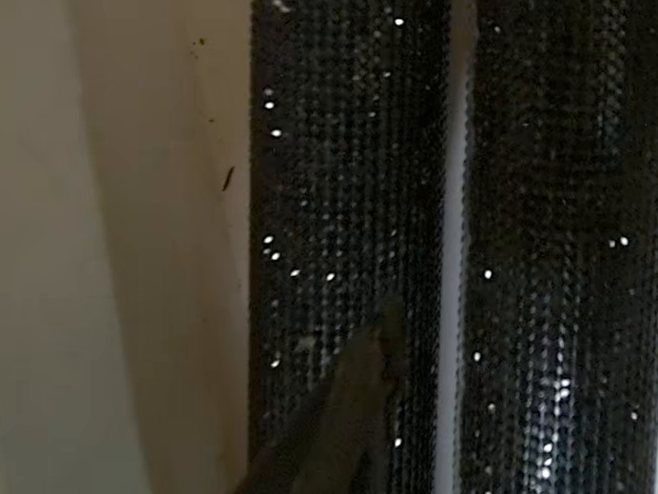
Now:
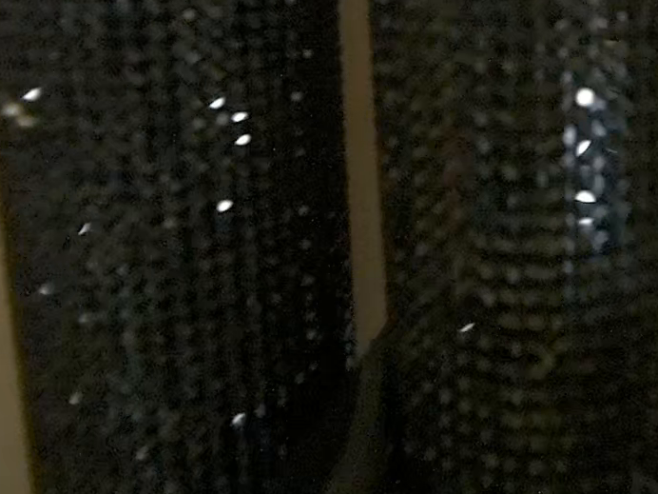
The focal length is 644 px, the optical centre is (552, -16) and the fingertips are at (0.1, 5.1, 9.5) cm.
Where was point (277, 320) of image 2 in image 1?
[405, 149]
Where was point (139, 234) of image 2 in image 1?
[339, 81]
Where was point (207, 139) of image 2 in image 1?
[381, 31]
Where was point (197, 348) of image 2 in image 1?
[363, 156]
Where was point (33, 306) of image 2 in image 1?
[274, 119]
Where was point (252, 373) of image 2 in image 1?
[391, 176]
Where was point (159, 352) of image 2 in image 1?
[342, 155]
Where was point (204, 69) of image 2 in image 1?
out of view
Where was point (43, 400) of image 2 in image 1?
[271, 179]
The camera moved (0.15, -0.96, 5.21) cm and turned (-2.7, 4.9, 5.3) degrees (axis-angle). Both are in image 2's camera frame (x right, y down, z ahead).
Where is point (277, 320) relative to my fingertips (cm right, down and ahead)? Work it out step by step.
Match in image 1: (405, 149)
Lens distortion: small
With the camera's turn undone = (405, 149) rotated by (2.7, -4.9, -5.3) degrees = (363, 136)
Shift in y = 136 - 320 = -184 px
Pixels from centre = 136 - (-16) = 152 px
Depth = (focal length * move down - pixels from centre * move ahead) / shift = (644 * (-0.96) - 152 * 5.21) / (-184) = (-618.24 - 791.92) / (-184) = -1410.16 / (-184) = 7.7 cm
Right of the camera: about -3.3 cm
Down from the camera: about 3.7 cm
Offset = (right, down, depth) - fingertips = (-3.3, 3.7, 7.7) - (0.1, 5.1, 9.5) = (-3.4, -1.4, -1.8) cm
Between the fingers? no
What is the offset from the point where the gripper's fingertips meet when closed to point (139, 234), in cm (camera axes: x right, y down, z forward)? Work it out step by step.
Match in image 1: (339, 81)
Lens distortion: small
With the camera's turn undone = (339, 81) rotated by (2.7, -4.9, -5.3) degrees = (287, 75)
Shift in y = 75 - 234 = -159 px
Pixels from centre = 75 - (-16) = 91 px
Depth = (focal length * move down - pixels from centre * move ahead) / shift = (644 * (-0.96) - 91 * 5.21) / (-159) = (-618.24 - 474.11) / (-159) = -1092.35 / (-159) = 6.9 cm
Right of the camera: about -4.4 cm
Down from the camera: about 2.5 cm
Offset = (right, down, depth) - fingertips = (-4.4, 2.5, 6.9) - (0.1, 5.1, 9.5) = (-4.5, -2.6, -2.6) cm
Between the fingers? no
